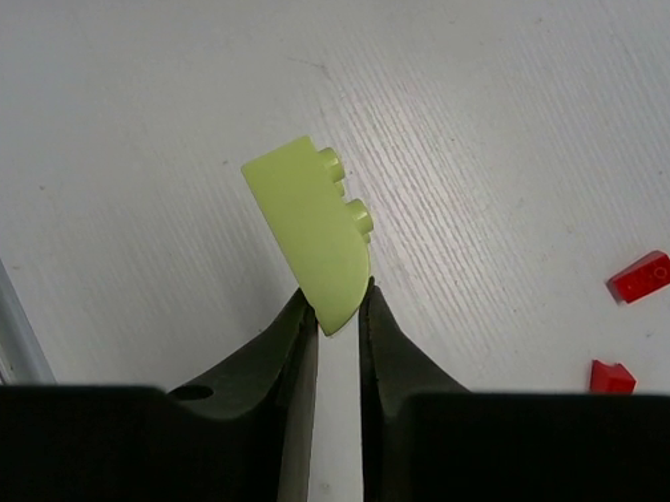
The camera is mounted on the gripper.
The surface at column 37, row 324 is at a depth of 0.29 m.
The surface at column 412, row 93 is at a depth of 0.30 m.
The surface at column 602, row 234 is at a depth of 0.30 m.
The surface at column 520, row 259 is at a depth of 0.30 m.
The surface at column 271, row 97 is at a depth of 0.30 m.
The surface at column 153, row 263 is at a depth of 0.30 m.
